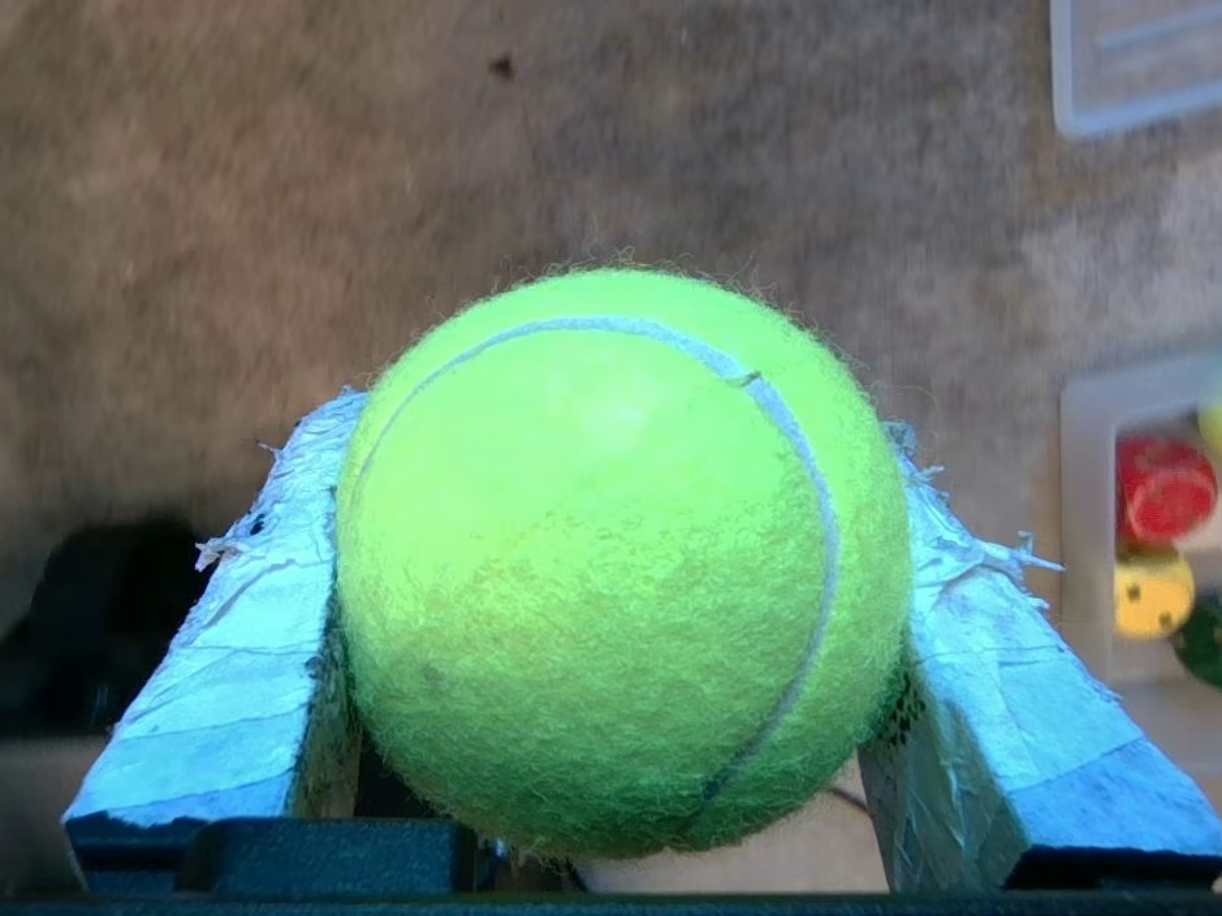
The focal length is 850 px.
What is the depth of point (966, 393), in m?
0.525
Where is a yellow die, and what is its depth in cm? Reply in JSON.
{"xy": [1153, 588], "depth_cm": 51.7}
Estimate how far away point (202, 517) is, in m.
0.620
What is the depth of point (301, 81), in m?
0.484
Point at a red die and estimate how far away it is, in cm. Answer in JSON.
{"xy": [1165, 485], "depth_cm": 48.8}
